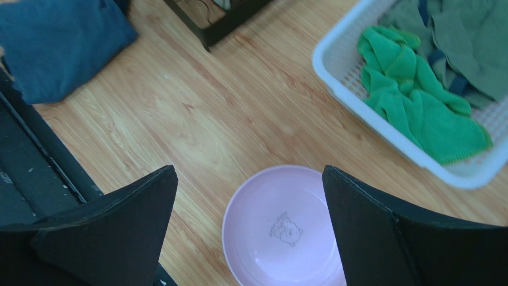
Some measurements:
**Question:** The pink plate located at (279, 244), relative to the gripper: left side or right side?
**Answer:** Relative to my fingers, the pink plate located at (279, 244) is on my right.

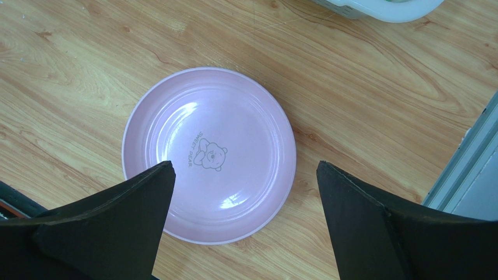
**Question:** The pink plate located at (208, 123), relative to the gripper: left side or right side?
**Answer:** Relative to my fingers, the pink plate located at (208, 123) is on my left.

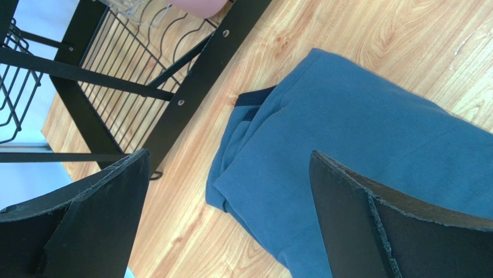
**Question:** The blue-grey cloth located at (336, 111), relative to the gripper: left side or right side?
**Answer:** Relative to my fingers, the blue-grey cloth located at (336, 111) is on my right.

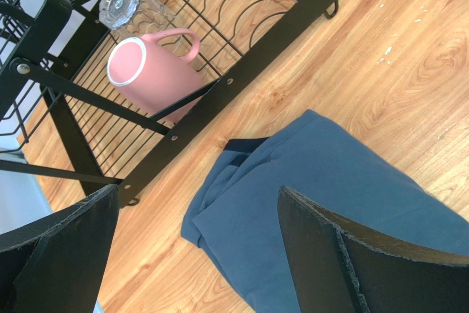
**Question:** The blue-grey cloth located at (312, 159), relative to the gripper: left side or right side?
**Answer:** Relative to my fingers, the blue-grey cloth located at (312, 159) is on my right.

